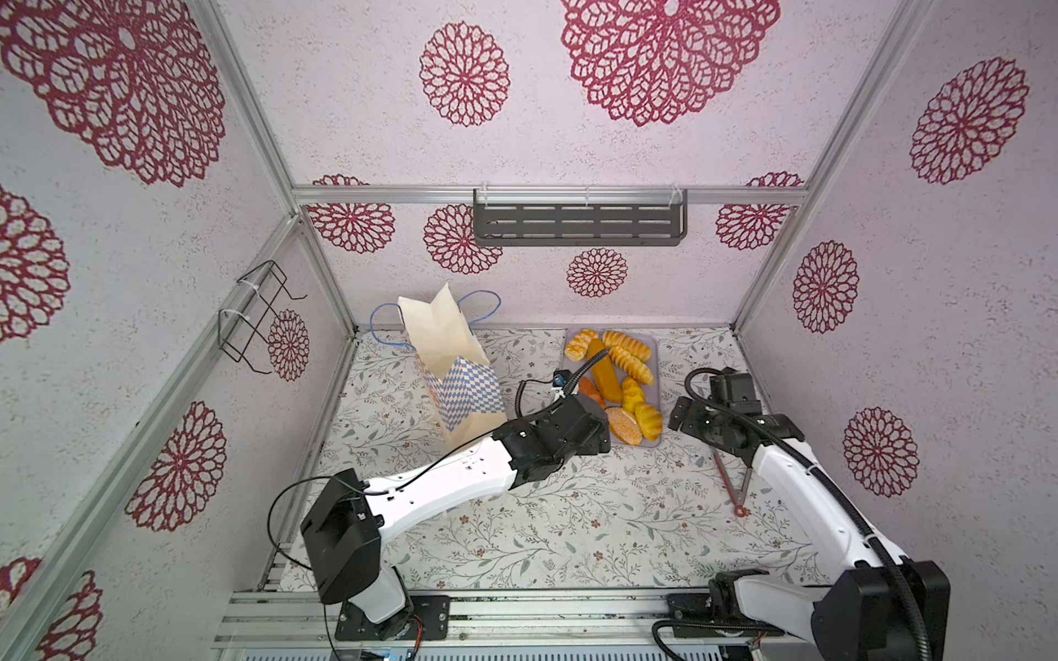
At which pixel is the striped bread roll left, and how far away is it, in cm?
(576, 350), 112.8 cm
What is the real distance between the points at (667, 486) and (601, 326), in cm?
53.8
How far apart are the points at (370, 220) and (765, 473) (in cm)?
98.4
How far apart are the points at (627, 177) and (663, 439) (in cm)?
62.0
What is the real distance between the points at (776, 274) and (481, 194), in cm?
80.6
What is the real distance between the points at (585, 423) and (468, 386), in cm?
36.1
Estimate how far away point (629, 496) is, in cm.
91.1
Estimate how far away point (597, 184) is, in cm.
95.0
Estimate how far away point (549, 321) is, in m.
1.275
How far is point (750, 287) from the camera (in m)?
1.176
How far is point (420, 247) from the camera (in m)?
1.075
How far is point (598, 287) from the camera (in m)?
1.195
